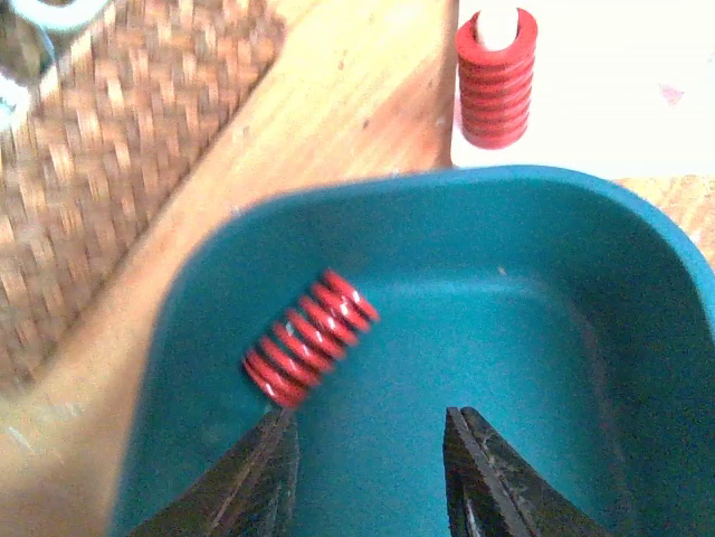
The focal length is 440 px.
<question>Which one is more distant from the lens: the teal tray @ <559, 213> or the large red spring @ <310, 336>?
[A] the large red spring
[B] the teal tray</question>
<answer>[A] the large red spring</answer>
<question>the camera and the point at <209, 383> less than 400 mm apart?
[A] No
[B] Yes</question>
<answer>[B] Yes</answer>
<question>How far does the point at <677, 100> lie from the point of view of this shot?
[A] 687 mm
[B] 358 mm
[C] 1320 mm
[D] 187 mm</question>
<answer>[D] 187 mm</answer>
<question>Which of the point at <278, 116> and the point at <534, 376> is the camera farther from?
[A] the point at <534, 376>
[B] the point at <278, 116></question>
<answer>[B] the point at <278, 116></answer>
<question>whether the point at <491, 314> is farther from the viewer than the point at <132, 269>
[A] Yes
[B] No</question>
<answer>[B] No</answer>
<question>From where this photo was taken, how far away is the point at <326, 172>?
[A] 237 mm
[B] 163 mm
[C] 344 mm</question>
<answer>[A] 237 mm</answer>
